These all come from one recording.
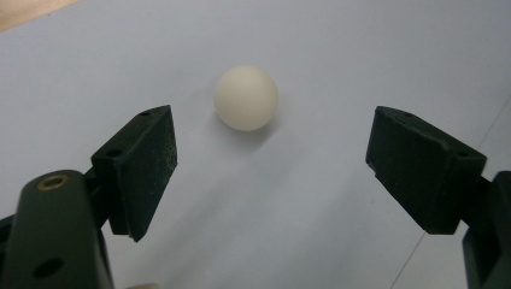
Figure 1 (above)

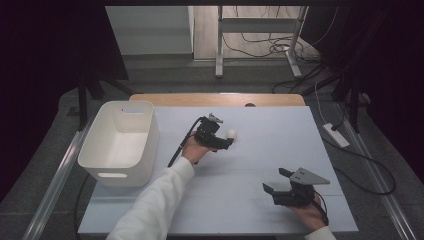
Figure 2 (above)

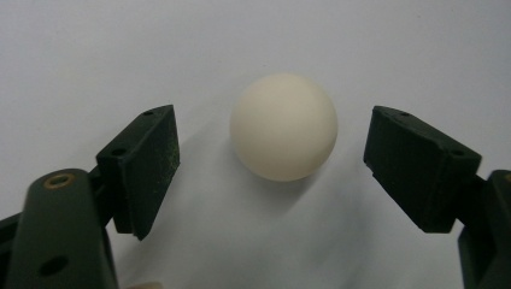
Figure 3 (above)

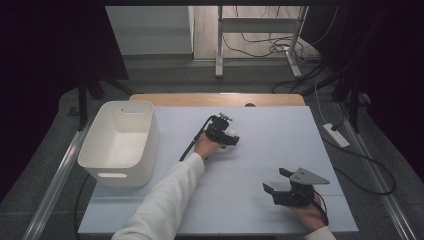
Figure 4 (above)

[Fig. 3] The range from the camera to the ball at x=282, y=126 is eight centimetres.
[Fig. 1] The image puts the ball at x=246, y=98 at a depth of fifteen centimetres.
